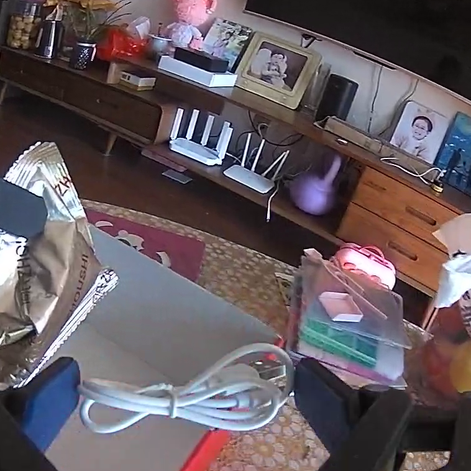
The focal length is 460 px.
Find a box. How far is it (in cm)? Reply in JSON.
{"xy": [215, 81], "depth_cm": 178.9}
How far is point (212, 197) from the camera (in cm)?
204.1
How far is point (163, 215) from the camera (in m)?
1.814
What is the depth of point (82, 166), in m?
1.999
